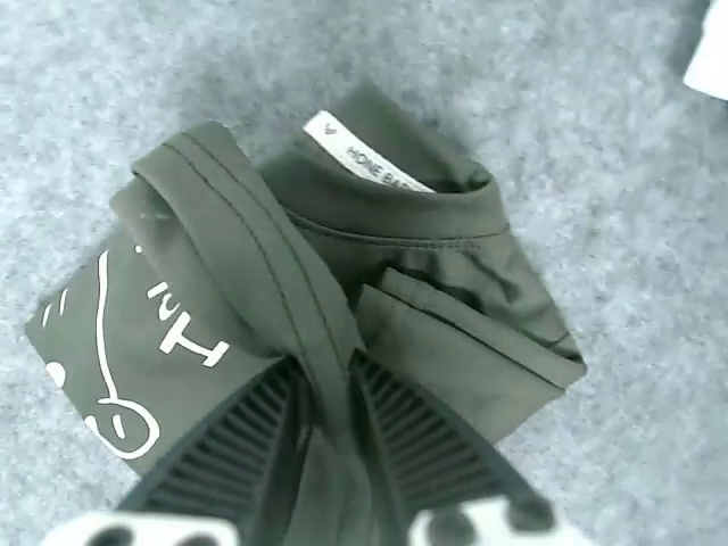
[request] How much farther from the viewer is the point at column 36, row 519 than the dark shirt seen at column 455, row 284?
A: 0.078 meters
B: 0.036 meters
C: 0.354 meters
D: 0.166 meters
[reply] B: 0.036 meters
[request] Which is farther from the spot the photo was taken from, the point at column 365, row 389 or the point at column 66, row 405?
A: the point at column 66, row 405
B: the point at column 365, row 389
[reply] A: the point at column 66, row 405
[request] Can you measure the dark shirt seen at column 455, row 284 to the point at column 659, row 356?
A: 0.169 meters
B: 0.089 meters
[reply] B: 0.089 meters
